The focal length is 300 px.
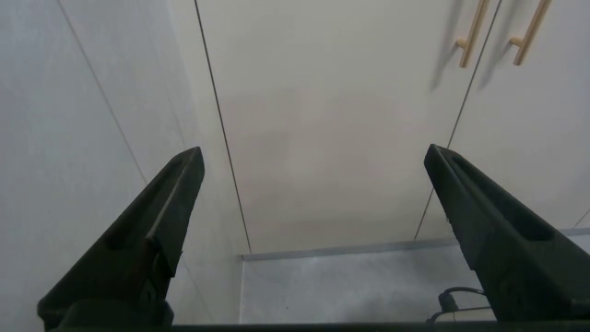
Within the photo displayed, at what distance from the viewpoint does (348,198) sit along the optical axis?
2.019 feet

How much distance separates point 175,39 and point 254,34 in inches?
3.97

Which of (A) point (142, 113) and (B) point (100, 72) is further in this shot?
(A) point (142, 113)

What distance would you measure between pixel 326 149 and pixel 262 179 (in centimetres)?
13.2

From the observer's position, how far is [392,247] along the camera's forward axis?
810 mm

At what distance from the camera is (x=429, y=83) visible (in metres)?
0.454

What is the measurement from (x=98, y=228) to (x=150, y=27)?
0.649 ft

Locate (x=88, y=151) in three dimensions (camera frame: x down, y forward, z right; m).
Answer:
(-0.011, 0.183, -0.127)

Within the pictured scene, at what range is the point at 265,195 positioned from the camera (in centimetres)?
58.7

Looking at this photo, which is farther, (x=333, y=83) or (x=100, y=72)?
(x=333, y=83)

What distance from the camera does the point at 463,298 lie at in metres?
0.720

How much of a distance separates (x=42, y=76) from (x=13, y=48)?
0.017m

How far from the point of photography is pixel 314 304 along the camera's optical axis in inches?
28.35

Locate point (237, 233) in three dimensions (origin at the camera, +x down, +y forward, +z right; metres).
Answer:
(0.140, 0.656, -0.124)

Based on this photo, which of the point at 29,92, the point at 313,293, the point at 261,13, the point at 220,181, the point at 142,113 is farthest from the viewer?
the point at 313,293

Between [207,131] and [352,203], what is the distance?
32.7cm

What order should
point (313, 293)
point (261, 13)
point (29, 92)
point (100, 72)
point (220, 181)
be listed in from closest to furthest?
point (29, 92), point (100, 72), point (261, 13), point (220, 181), point (313, 293)

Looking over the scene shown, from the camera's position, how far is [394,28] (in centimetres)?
39.6

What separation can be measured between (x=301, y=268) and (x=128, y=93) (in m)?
0.646

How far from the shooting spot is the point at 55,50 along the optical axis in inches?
6.28

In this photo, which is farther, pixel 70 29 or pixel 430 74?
pixel 430 74

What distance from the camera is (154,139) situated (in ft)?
0.918

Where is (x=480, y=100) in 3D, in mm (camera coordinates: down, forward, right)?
(-111, 479, 302)
